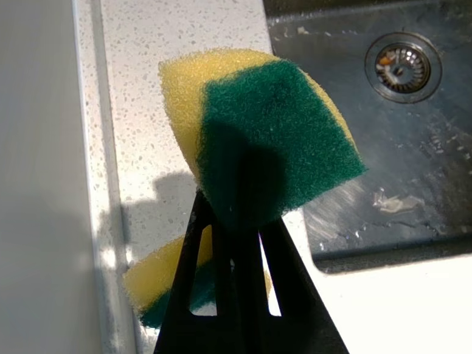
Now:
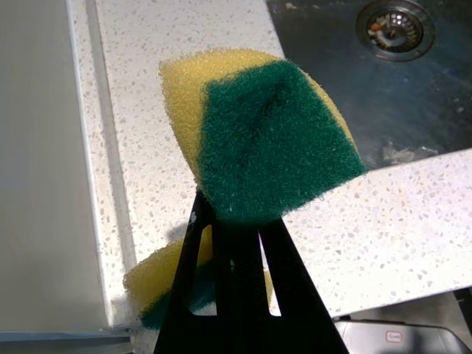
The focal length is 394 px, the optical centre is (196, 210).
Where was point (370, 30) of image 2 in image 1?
[378, 64]
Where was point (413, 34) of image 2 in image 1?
[420, 73]
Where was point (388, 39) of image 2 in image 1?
[395, 76]
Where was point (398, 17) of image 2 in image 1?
[407, 54]
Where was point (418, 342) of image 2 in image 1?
hidden
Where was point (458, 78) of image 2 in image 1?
[457, 128]
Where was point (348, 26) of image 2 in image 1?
[358, 58]
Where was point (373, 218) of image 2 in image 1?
[351, 318]
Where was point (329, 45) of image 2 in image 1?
[336, 79]
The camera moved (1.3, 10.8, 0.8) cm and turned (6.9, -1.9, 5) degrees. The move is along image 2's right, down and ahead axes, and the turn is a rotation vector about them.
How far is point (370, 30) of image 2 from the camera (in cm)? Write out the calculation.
Same point in image 1: (378, 64)
Lens distortion: small
Without the rotation = (378, 64) rotated by (-6.9, 1.9, -5) degrees = (376, 99)
Parallax in y = 99 - 30 = 69 px
Pixels from centre = 99 - 210 = -111 px
Depth = (focal length * move down - pixels from centre * move ahead) / parallax = (394 * 10.8 - (-111) * 0.8) / 69 = (4255.2 - (-88.8)) / 69 = 4344 / 69 = 63.0 cm
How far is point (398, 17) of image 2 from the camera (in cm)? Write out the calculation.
Same point in image 1: (407, 54)
Lens distortion: small
Without the rotation = (407, 54) rotated by (-6.9, 1.9, -5) degrees = (403, 87)
Parallax in y = 87 - 17 = 70 px
Pixels from centre = 87 - 210 = -123 px
Depth = (focal length * move down - pixels from centre * move ahead) / parallax = (394 * 10.8 - (-123) * 0.8) / 70 = (4255.2 - (-98.4)) / 70 = 4353.6 / 70 = 62.2 cm
